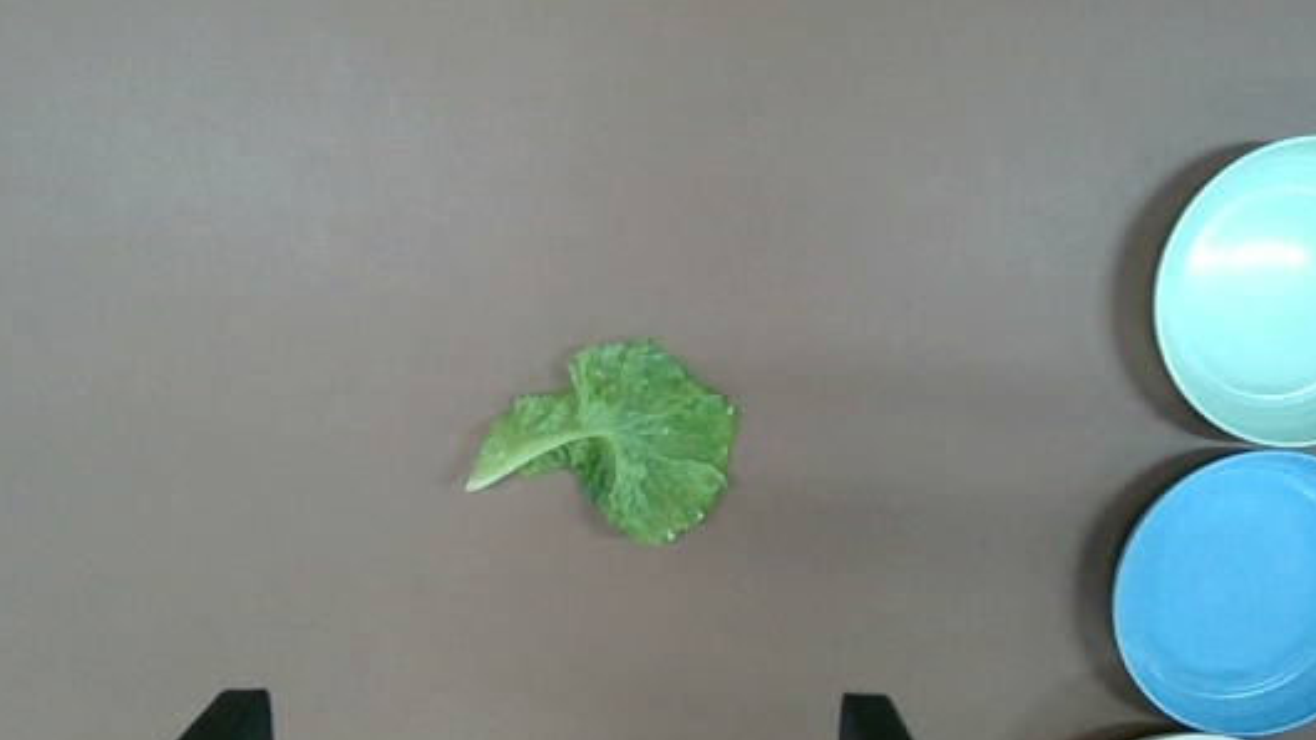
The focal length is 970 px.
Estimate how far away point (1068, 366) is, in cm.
63.8
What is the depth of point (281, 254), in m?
0.605
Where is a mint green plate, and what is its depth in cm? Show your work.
Position in the image: (1279, 281)
Opposite edges: (1278, 142), (1278, 443)
Apparent size = 443 - 142 = 301 px
Real size ≈ 19.4 cm
Depth = focal length · real size / apparent size = 970 · 19.4 / 301 = 62.5 cm
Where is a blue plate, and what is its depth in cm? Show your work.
Position in the image: (1257, 574)
Opposite edges: (1257, 453), (1257, 733)
Apparent size = 733 - 453 = 280 px
Real size ≈ 19.8 cm
Depth = focal length · real size / apparent size = 970 · 19.8 / 280 = 68.6 cm
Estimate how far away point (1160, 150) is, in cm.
62.1
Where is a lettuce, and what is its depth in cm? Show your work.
Position in the image: (639, 430)
Opposite edges: (514, 402), (725, 466)
Apparent size = √((725 - 514)² + (466 - 402)²) = 220 px
Real size ≈ 14.3 cm
Depth = focal length · real size / apparent size = 970 · 14.3 / 220 = 63.0 cm
